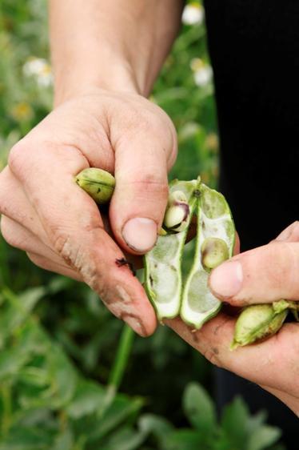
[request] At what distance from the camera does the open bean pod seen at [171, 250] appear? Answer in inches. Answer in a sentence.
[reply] Looking through the camera, the open bean pod seen at [171, 250] is about 16.8 inches away.
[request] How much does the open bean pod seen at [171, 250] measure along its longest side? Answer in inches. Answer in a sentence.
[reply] A ruler laid along the open bean pod seen at [171, 250] would read about 2.4 inches.
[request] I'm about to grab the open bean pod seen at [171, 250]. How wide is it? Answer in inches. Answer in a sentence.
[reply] The true width of the open bean pod seen at [171, 250] is 0.6 inches.
